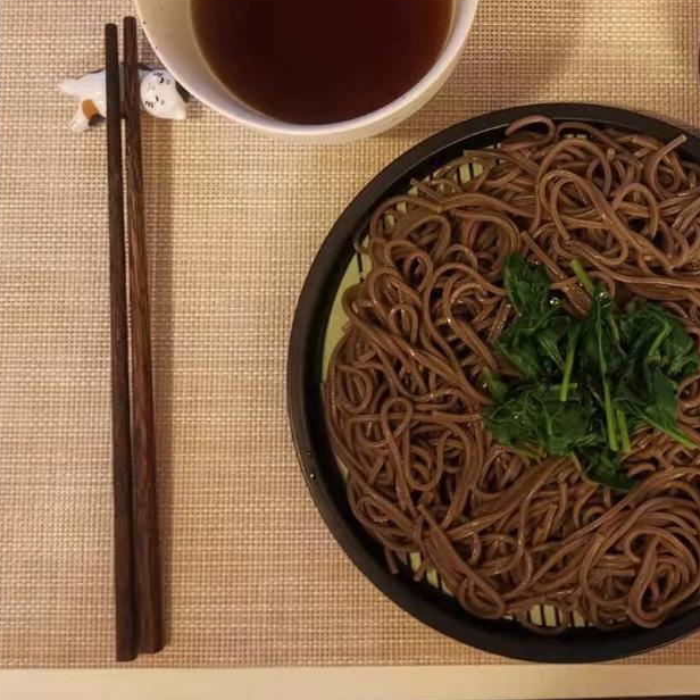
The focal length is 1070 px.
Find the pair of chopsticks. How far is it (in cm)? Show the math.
Pixel: (132, 372)
Opposite edges: (127, 18), (138, 651)
Size in pixels = √((138 − 127)² + (651 − 18)²) = 633 px
Actual size ≈ 24.7 cm
Depth = focal length × actual size ÷ size in pixels = 1070 × 24.7 ÷ 633 = 41.8 cm
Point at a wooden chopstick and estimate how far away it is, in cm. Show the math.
Pixel: (142, 381)
Opposite edges: (127, 18), (152, 651)
Size in pixels = √((152 − 127)² + (651 − 18)²) = 633 px
Actual size ≈ 24.7 cm
Depth = focal length × actual size ÷ size in pixels = 1070 × 24.7 ÷ 633 = 41.8 cm
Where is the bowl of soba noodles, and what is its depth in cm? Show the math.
Pixel: (567, 383)
Opposite edges: (430, 138), (694, 628)
Size in pixels = √((694 − 430)² + (628 − 138)²) = 557 px
Actual size ≈ 21.0 cm
Depth = focal length × actual size ÷ size in pixels = 1070 × 21.0 ÷ 557 = 40.3 cm
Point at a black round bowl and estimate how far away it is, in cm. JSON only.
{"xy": [336, 486], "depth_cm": 40.8}
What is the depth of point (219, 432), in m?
0.435
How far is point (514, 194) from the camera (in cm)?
41.4
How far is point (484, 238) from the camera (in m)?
0.417
